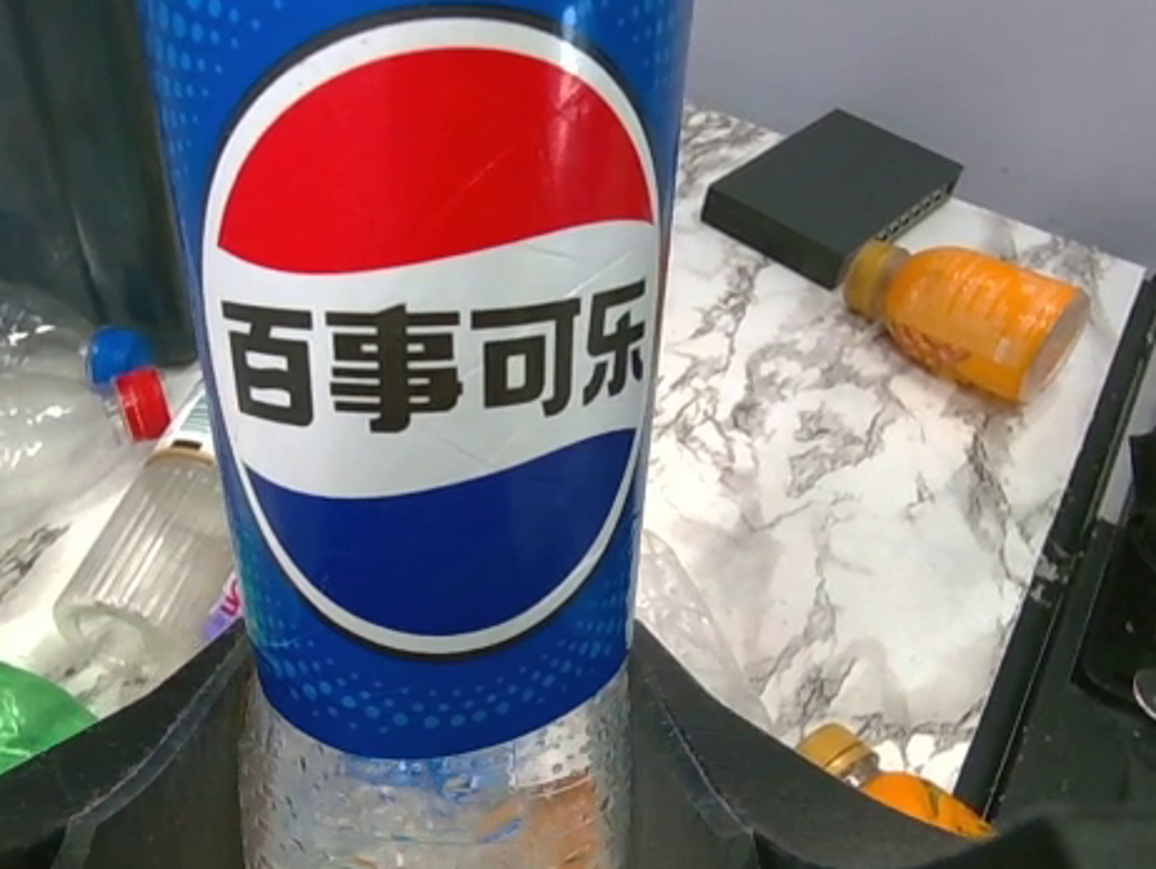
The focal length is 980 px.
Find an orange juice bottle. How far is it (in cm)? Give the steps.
Location: (989, 324)
Opposite edges: (849, 271), (1067, 353)
Size in pixels = sqrt((1067 - 849)^2 + (353 - 271)^2) = 233 px
Actual size ≈ 12.2 cm
Distance from the camera = focal length * actual size / size in pixels = 980 * 12.2 / 233 = 51.3 cm
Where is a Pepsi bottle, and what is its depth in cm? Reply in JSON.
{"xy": [421, 98], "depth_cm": 7.3}
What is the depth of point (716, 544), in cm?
45.9
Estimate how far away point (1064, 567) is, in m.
0.46
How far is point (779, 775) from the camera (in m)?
0.09
